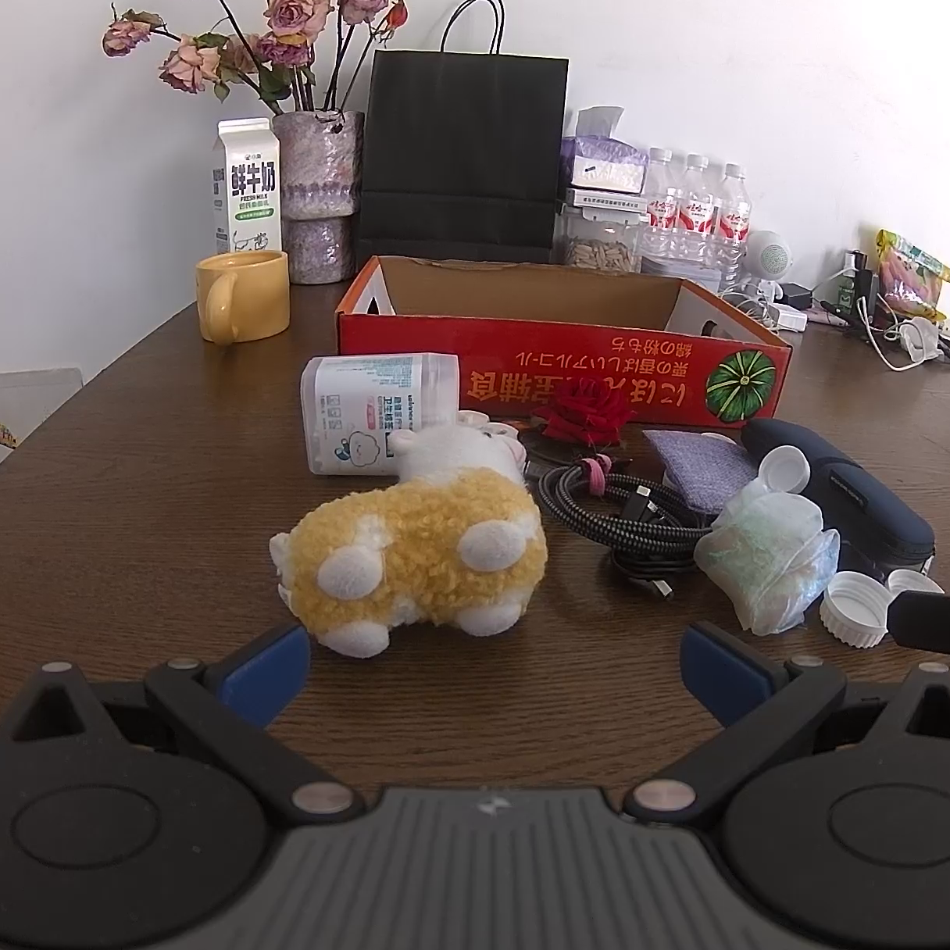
Prompt: To get the milk carton at (248,186) centred in the shot as soon as possible, should the camera turn right or left?
Response: left

Prompt: Which thirds line would the milk carton at (248,186) have to cross the centre of the frame to reach: left or right?
Response: right

